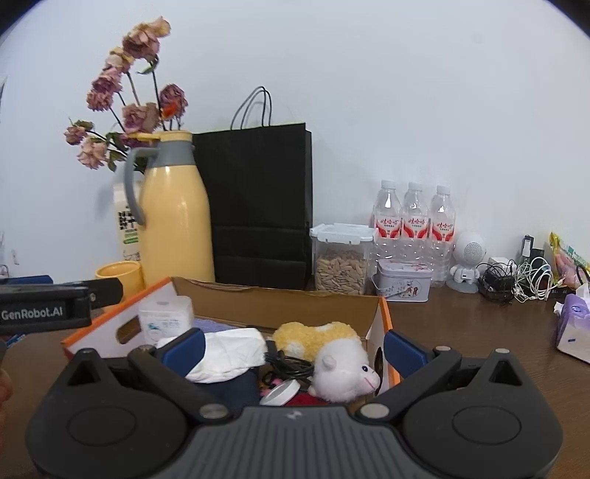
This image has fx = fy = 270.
Prompt: From the camera's point of view, which is nearer: the cardboard box seen at (280, 300) or the plush sheep seen at (342, 372)?
Response: the plush sheep

Prompt: Work out how far the spot at pixel (267, 333) is from the camera's viewpoint. Measure in centimeters. Roughly is fine.
Response: 39 centimetres

Prompt: At what distance from the camera does the spot at pixel (449, 327) appear in centimeters? Roughly is fine.
Response: 40 centimetres

Prompt: Which one is less deep in the scene, the spot at pixel (187, 210) or the spot at pixel (258, 339)?
Response: the spot at pixel (258, 339)

